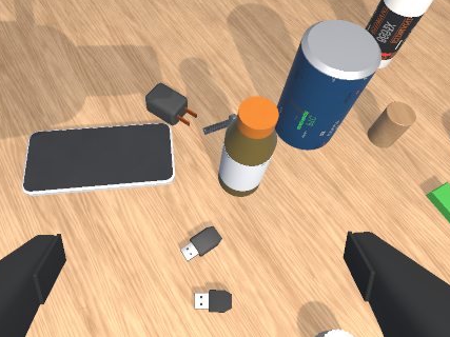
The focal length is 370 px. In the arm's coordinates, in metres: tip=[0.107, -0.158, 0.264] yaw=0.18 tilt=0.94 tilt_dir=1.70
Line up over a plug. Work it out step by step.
Plug: at (214, 300)
Where the gripper would land if lowered straight down: (193, 310)
Error right in the image: about 0.017 m
Error up in the image: about 0.006 m
Image right, in the arm's axes = (cos(yaw), sin(yaw)) = (cos(0.18), sin(0.18)) = (0.984, 0.179)
Image up, in the arm's axes = (-sin(yaw), cos(yaw)) = (-0.179, 0.984)
Move = error right * image right + error up * image up = 0.017 * (0.984, 0.179) + 0.006 * (-0.179, 0.984) = (0.016, 0.009) m
Goal = tip + move = (0.107, -0.158) + (0.016, 0.009) = (0.123, -0.149) m
Length of the move = sqrt(0.016^2 + 0.009^2) = 0.018 m
Lined up before the move (within 0.02 m)? 0.018 < 0.02, so yes
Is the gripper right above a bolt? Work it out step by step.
Bolt: at (219, 125)
Where the gripper would land if lowered straight down: (193, 310)
Error right in the image: about 0.025 m
Error up in the image: about 0.177 m
Image right, in the arm's axes = (cos(yaw), sin(yaw)) = (cos(0.18), sin(0.18)) = (0.984, 0.179)
Image up, in the arm's axes = (-sin(yaw), cos(yaw)) = (-0.179, 0.984)
Move = error right * image right + error up * image up = 0.025 * (0.984, 0.179) + 0.177 * (-0.179, 0.984) = (-0.007, 0.179) m
Goal = tip + move = (0.107, -0.158) + (-0.007, 0.179) = (0.100, 0.021) m
Length of the move = sqrt((-0.007)^2 + 0.179^2) = 0.179 m
Lined up (within 0.02 m)? 0.179 >= 0.02, so no
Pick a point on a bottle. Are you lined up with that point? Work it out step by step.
Bottle: at (248, 146)
Where the gripper would land if lowered straight down: (193, 310)
Error right in the image: about 0.040 m
Error up in the image: about 0.107 m
Image right, in the arm's axes = (cos(yaw), sin(yaw)) = (cos(0.18), sin(0.18)) = (0.984, 0.179)
Image up, in the arm's axes = (-sin(yaw), cos(yaw)) = (-0.179, 0.984)
Move = error right * image right + error up * image up = 0.040 * (0.984, 0.179) + 0.107 * (-0.179, 0.984) = (0.020, 0.112) m
Goal = tip + move = (0.107, -0.158) + (0.020, 0.112) = (0.127, -0.046) m
Length of the move = sqrt(0.020^2 + 0.112^2) = 0.114 m
Lined up (within 0.02 m)? 0.114 >= 0.02, so no
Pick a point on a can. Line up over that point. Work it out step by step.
Can: at (325, 82)
Where the gripper would land if lowered straight down: (193, 310)
Error right in the image: about 0.102 m
Error up in the image: about 0.156 m
Image right, in the arm's axes = (cos(yaw), sin(yaw)) = (cos(0.18), sin(0.18)) = (0.984, 0.179)
Image up, in the arm's axes = (-sin(yaw), cos(yaw)) = (-0.179, 0.984)
Move = error right * image right + error up * image up = 0.102 * (0.984, 0.179) + 0.156 * (-0.179, 0.984) = (0.072, 0.172) m
Goal = tip + move = (0.107, -0.158) + (0.072, 0.172) = (0.179, 0.014) m
Length of the move = sqrt(0.072^2 + 0.172^2) = 0.186 m
Lined up before the move (within 0.02 m)? 0.186 >= 0.02, so no
